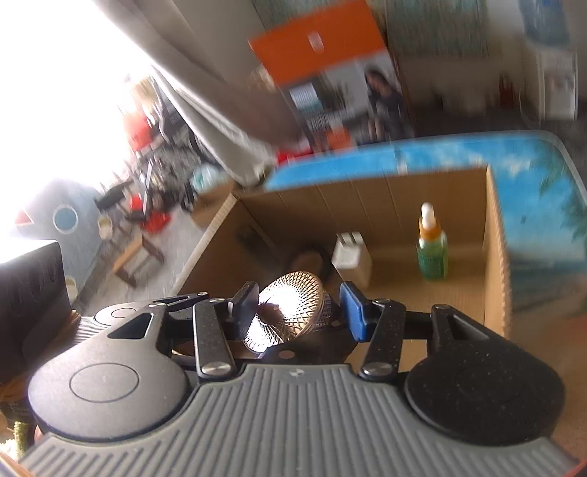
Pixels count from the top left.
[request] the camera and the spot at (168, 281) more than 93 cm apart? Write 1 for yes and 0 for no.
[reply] 1
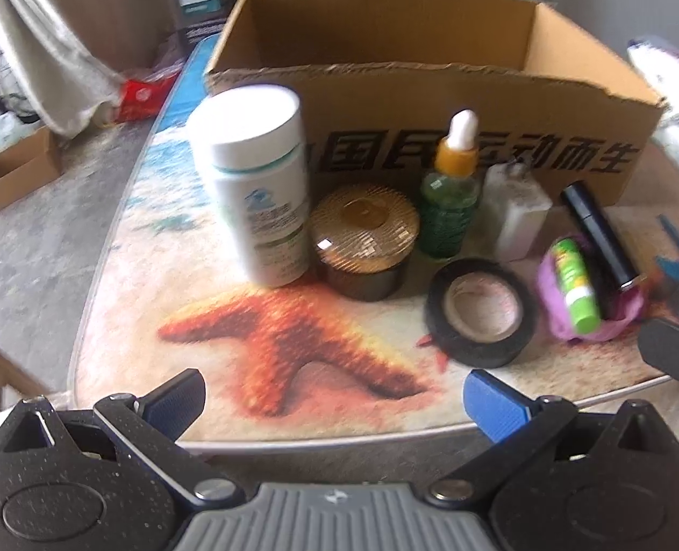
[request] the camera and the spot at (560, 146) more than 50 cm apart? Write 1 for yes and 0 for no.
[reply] 0
